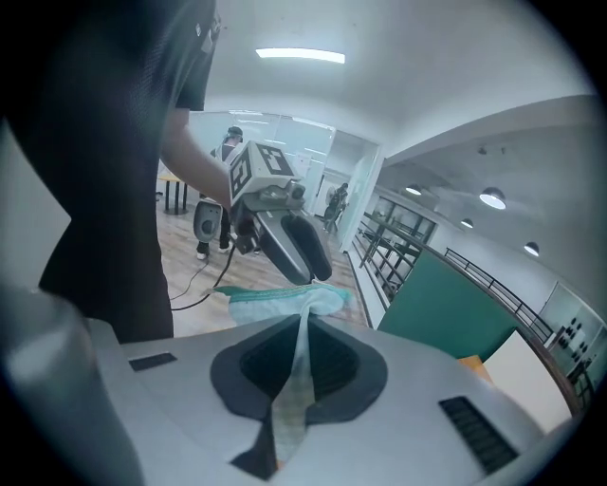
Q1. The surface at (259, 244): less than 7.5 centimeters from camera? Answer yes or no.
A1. no

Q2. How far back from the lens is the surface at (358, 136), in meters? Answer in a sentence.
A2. The distance between the lens and the surface at (358, 136) is 2.213 meters.

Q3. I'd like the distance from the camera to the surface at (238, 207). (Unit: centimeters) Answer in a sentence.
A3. From the lens, the surface at (238, 207) is about 16.3 centimeters away.

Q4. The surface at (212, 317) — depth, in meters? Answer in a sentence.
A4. The distance from the camera to the surface at (212, 317) is 0.983 meters.

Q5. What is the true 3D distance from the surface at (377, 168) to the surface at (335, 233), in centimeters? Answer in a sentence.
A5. The vector from the surface at (377, 168) to the surface at (335, 233) has a length of 203.5 centimeters.

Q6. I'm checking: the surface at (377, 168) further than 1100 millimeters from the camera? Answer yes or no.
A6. yes

